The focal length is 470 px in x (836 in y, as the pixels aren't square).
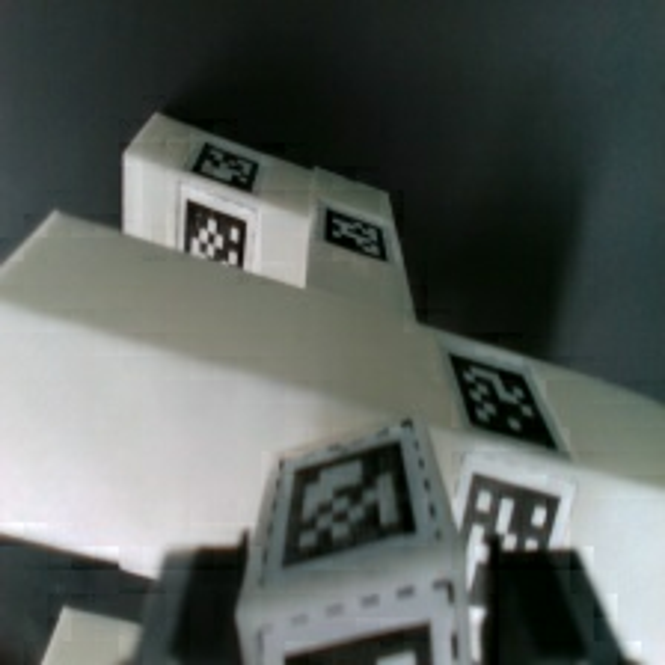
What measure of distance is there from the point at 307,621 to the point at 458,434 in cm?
4.7

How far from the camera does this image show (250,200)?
0.159 metres

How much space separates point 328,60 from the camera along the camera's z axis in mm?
175

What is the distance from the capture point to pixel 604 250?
7.67 inches

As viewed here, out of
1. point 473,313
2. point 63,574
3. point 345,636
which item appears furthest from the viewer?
point 63,574

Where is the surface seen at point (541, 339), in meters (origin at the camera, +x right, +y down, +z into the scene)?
(0.089, 0.003, 0.204)

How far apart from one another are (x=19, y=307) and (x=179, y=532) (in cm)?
3.9

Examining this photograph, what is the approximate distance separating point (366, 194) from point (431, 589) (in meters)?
0.129

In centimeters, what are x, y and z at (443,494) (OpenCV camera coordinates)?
(1.6, 1.4, 7.1)

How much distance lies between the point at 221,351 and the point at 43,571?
0.193 meters

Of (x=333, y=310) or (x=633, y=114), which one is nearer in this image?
(x=333, y=310)

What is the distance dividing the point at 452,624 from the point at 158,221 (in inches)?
5.08

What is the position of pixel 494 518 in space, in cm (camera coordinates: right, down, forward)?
(3.4, 2.3, 10.2)

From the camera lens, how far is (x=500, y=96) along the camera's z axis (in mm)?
179

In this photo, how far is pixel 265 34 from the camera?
0.173m

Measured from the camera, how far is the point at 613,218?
0.192 meters

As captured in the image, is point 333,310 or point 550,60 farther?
point 550,60

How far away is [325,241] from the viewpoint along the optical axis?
0.144m

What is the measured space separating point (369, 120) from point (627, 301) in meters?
0.119

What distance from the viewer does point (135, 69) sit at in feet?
0.576

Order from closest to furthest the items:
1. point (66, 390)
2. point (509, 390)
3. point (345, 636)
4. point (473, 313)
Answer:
point (345, 636) < point (66, 390) < point (509, 390) < point (473, 313)

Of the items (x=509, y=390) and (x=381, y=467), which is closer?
(x=381, y=467)

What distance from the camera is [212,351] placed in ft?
0.309
